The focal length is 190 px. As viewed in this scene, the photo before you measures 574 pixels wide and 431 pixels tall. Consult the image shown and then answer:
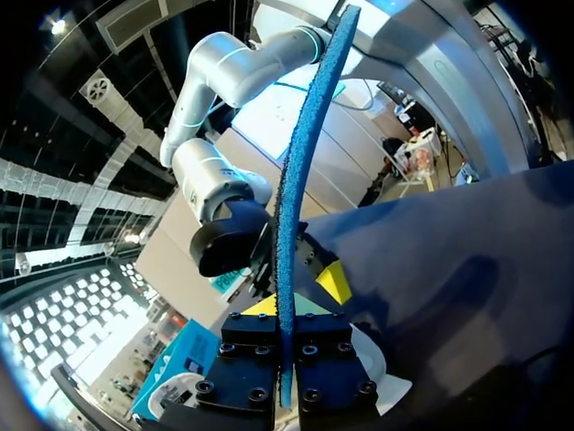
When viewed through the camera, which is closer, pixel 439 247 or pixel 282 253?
pixel 282 253

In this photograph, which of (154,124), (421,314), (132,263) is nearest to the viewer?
(421,314)

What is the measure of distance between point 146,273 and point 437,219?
9.708ft

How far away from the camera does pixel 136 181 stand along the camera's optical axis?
4552 mm

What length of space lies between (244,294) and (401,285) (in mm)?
766

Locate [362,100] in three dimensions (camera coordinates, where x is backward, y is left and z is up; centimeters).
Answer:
(-228.3, -109.1, 167.1)

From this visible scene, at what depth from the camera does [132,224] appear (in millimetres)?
5173

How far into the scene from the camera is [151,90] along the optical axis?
2.995m

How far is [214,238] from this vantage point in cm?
18.1

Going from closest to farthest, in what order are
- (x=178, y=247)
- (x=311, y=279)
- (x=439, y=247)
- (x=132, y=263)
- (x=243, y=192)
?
(x=439, y=247), (x=243, y=192), (x=311, y=279), (x=178, y=247), (x=132, y=263)

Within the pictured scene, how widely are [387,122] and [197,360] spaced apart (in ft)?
9.915

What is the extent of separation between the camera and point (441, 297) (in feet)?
0.473

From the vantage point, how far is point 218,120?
17.967ft

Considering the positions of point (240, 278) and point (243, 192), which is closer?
point (243, 192)

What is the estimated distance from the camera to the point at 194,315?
2.174m

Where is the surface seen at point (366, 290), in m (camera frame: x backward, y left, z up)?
(-0.264, -0.123, -0.115)

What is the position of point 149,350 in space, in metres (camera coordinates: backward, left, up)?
(-3.378, 3.861, -3.734)

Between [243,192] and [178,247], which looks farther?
[178,247]

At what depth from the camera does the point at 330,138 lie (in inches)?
90.49

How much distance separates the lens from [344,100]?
232.4cm

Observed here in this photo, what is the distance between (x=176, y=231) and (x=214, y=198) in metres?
2.307

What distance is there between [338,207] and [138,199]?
587.3cm

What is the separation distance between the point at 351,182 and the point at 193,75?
2308 millimetres
